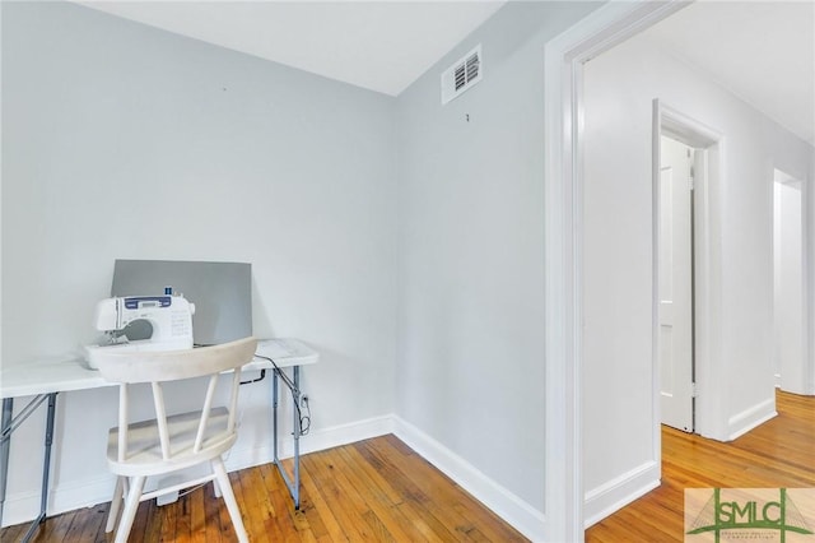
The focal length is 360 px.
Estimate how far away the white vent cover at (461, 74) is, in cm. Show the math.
Edge pixels: (479, 45), (442, 103)
Physical size ~ 38.4 cm
Size in pixels = sqrt((479 - 442)**2 + (103 - 45)**2) = 69 px
Distance from the camera = focal length * physical size / size in pixels = 360 * 38.4 / 69 = 200.3 cm
